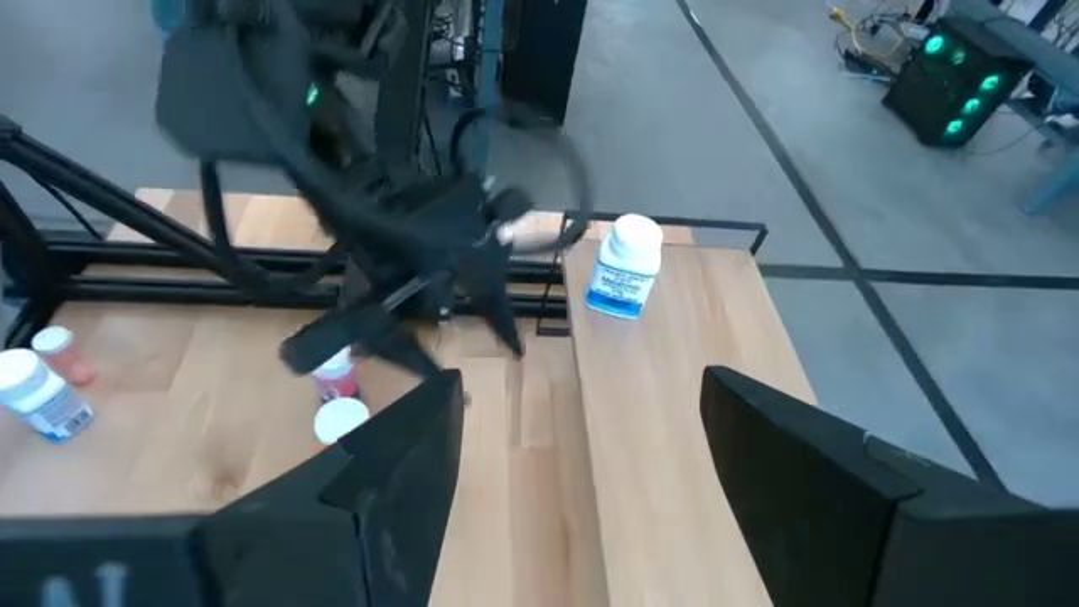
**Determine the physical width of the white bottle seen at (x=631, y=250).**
1.8 inches.

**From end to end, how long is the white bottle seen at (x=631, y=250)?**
3.4 inches.

